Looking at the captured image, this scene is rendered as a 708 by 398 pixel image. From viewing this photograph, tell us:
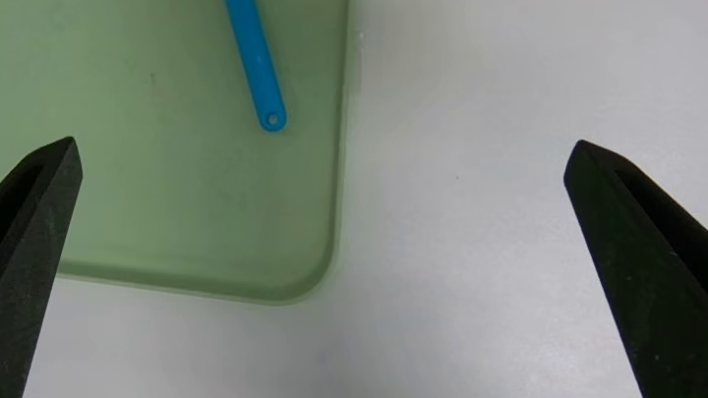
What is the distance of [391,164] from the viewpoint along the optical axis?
0.331 metres

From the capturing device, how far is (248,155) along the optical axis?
0.337 meters

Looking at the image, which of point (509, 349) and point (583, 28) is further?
point (509, 349)

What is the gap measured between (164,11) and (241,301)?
16.2 cm

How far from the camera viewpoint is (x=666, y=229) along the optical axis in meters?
0.102

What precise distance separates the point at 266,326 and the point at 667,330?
27.6cm

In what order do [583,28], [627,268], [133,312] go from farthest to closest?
[133,312]
[583,28]
[627,268]

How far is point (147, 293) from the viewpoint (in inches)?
13.93

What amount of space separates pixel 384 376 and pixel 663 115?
185mm

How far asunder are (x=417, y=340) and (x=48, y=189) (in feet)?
0.871

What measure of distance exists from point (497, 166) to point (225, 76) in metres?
0.146

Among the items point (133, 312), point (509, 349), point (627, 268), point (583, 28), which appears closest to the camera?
point (627, 268)

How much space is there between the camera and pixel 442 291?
0.335 meters

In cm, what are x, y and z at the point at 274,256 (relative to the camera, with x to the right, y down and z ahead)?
(-4.3, 3.1, 34.2)

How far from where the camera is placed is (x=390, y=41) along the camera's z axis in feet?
1.063

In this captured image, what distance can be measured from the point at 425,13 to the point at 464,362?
177mm

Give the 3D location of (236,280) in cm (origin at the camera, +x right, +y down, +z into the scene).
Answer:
(-6.5, 4.5, 34.6)

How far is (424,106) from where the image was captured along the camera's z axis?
0.326 metres

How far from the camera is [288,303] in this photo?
0.339 metres

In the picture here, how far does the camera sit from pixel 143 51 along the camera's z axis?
13.24 inches

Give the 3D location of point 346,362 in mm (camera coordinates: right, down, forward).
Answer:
(-5, 87, 345)

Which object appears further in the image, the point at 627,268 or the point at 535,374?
the point at 535,374
